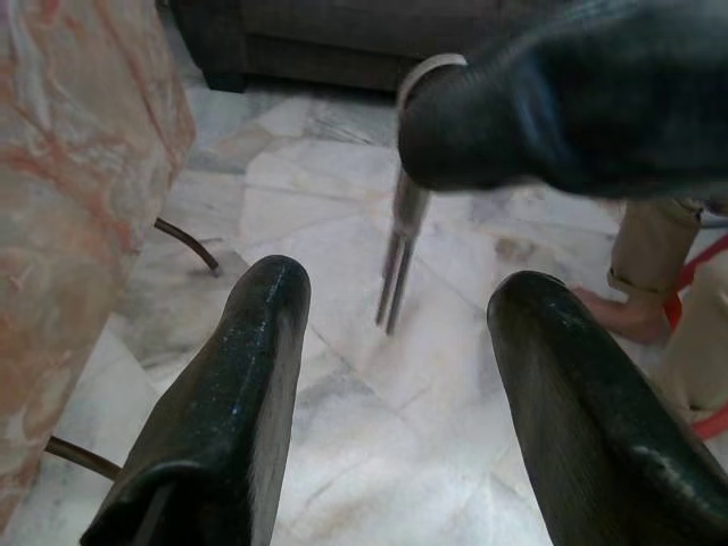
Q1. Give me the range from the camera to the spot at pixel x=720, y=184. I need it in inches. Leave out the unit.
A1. 2.8

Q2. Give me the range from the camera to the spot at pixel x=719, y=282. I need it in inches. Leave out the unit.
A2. 22.5

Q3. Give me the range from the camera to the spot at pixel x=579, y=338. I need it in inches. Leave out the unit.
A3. 2.9

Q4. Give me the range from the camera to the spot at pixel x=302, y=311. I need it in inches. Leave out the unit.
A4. 3.8

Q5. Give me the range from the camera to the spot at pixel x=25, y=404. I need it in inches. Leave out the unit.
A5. 21.5

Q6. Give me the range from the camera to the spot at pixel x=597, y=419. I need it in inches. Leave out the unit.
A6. 2.5

